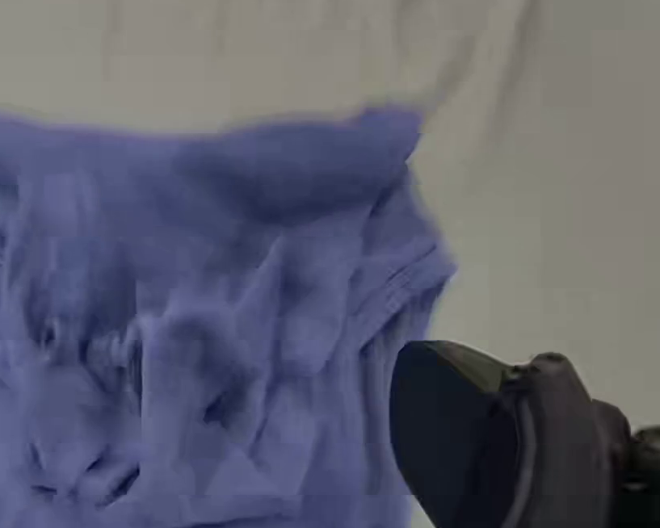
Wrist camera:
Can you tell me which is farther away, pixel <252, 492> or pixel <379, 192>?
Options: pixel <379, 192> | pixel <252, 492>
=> pixel <379, 192>
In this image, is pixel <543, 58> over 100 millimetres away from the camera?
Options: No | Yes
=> Yes
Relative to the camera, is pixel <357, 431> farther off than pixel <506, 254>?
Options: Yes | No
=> No
